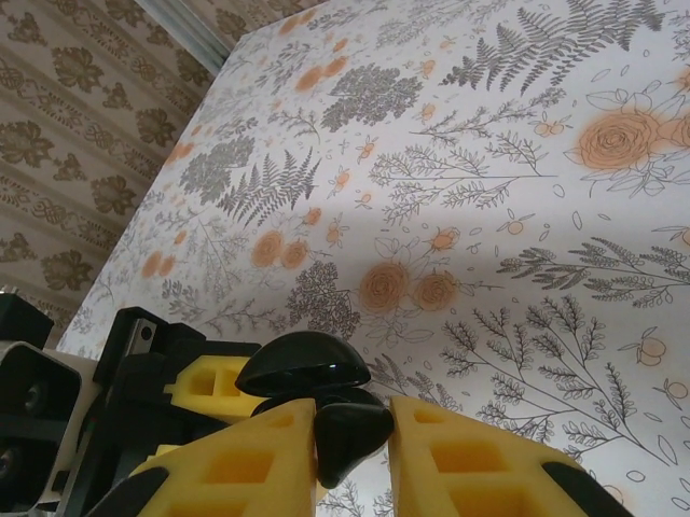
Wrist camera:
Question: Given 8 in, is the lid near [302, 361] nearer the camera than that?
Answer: yes

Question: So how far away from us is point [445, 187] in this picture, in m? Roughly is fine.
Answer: Approximately 0.31 m.

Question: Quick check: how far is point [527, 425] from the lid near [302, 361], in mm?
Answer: roughly 139 mm

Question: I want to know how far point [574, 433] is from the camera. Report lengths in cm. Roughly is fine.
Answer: The depth is 20 cm.

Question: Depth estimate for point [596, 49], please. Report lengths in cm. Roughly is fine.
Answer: About 29 cm.

